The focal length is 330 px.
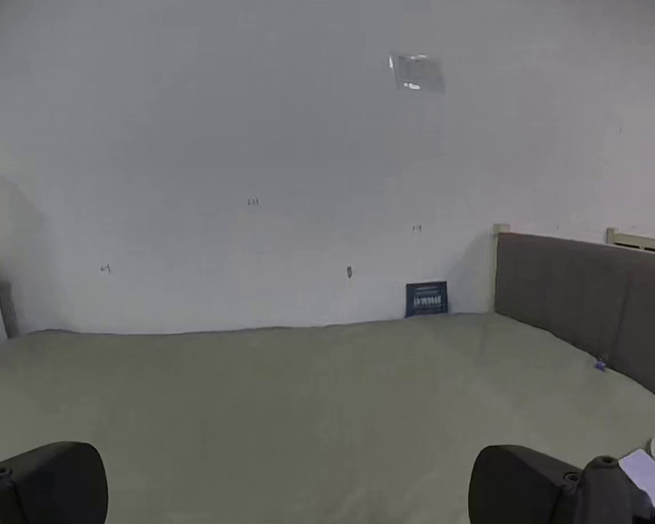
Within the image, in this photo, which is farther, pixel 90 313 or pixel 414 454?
pixel 90 313

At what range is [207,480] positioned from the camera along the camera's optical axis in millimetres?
387

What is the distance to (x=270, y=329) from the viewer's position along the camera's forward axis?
3.632 ft

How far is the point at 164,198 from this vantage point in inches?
42.86

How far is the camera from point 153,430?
495mm

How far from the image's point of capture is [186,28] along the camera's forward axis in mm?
1011

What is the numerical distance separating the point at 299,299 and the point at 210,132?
2.297ft

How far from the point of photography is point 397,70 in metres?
1.13

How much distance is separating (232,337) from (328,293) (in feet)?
1.26

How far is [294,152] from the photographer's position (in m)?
1.13

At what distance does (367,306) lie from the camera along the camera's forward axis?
1.22 m

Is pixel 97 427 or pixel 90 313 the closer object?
pixel 97 427

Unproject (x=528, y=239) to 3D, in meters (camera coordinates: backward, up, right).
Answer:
(-0.975, 0.086, 0.676)

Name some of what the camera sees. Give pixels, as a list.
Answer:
- phone (654, 480)
- grey padded headboard (646, 318)

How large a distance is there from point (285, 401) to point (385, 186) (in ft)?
2.77

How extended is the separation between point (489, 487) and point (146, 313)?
1302mm

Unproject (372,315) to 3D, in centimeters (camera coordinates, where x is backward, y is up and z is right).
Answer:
(-122.6, -20.0, 17.4)
